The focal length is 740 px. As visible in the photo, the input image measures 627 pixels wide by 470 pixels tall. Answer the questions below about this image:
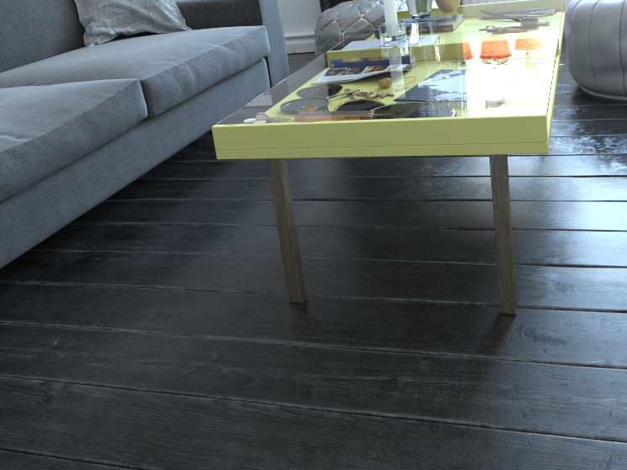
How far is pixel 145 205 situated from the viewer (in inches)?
87.2

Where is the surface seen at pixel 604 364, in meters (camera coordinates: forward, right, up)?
(1.24, 0.47, -0.21)

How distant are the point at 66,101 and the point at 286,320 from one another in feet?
3.01

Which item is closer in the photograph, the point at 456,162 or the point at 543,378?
the point at 543,378

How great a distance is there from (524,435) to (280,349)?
47 cm

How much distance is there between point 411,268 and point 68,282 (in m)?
0.81

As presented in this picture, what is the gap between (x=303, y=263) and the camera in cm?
171

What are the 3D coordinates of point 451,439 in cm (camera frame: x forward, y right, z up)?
(113, 20, -29)

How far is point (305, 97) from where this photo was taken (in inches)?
354

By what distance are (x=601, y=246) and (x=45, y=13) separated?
223cm

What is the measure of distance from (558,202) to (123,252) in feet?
3.60

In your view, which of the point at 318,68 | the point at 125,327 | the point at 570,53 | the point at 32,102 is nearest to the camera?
the point at 125,327

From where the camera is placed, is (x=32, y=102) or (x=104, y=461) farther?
(x=32, y=102)

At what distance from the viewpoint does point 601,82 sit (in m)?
2.59

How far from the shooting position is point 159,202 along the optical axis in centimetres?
222

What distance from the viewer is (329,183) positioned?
2176 mm

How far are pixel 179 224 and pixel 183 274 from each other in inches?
13.0

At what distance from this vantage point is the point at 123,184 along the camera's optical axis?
2132mm

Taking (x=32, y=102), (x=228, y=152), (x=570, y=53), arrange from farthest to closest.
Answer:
(x=570, y=53) → (x=32, y=102) → (x=228, y=152)

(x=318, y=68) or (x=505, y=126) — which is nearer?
(x=505, y=126)

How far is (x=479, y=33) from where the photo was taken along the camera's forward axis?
7324 millimetres

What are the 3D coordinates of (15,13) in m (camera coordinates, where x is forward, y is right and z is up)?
(2.66, -1.10, 0.81)

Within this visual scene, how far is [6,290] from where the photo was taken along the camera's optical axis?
1807 mm
